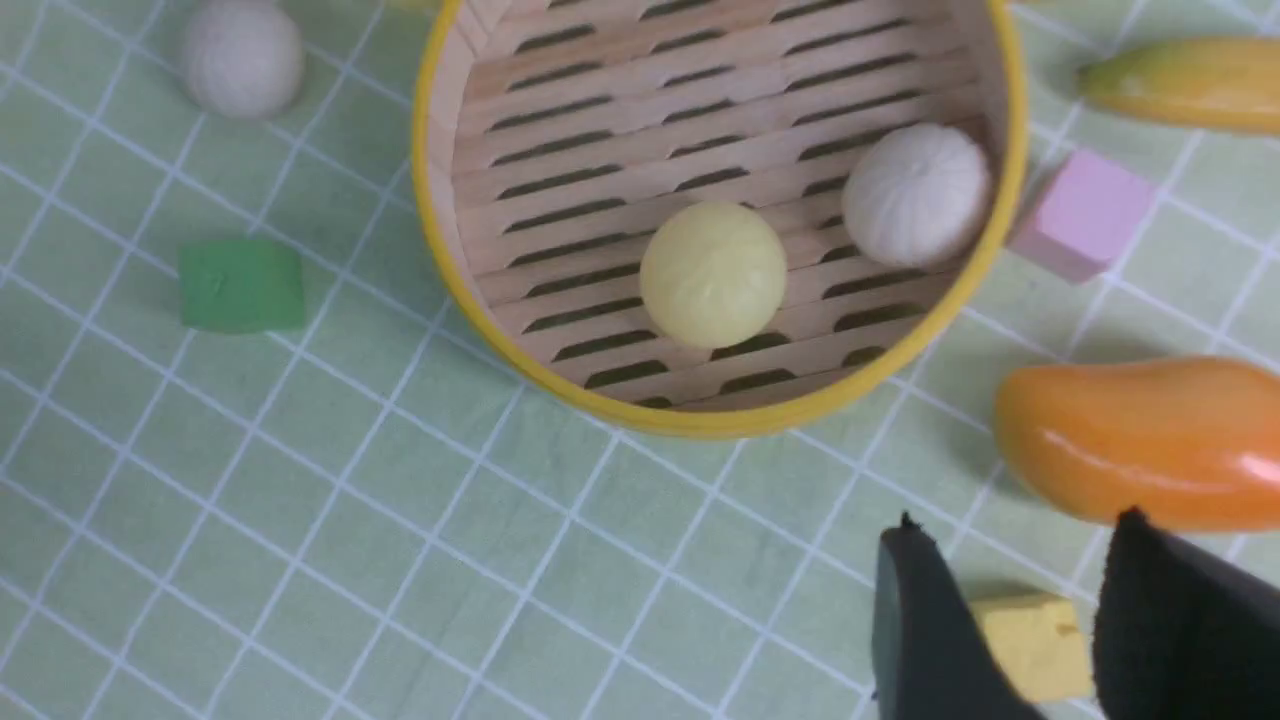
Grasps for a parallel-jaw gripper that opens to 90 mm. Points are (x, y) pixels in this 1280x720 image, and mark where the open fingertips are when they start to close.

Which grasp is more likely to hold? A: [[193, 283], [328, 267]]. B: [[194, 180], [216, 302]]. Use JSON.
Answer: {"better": "A", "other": "finger_hits_object"}

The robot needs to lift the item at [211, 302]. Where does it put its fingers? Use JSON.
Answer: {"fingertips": [[251, 231], [270, 357]]}

